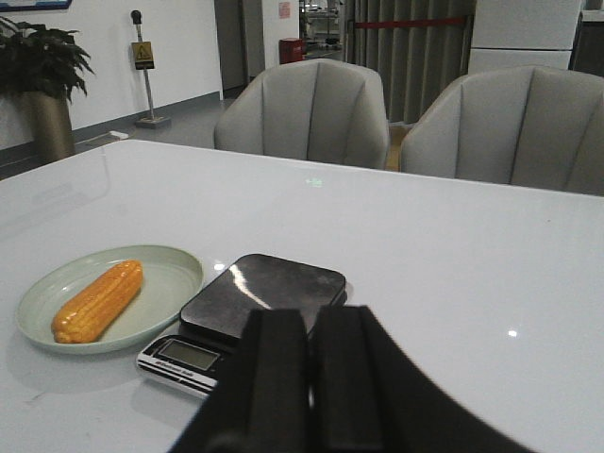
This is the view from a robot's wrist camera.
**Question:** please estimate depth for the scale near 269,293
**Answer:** Looks like 48.9 cm.

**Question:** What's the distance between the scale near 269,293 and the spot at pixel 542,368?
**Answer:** The distance is about 27.0 cm.

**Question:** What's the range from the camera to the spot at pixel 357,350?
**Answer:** It's 9.2 cm away.

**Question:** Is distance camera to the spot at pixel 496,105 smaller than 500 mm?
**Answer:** no

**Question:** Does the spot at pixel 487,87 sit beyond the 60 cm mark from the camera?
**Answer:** yes

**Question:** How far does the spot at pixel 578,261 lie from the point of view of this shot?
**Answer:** Approximately 61.0 cm.

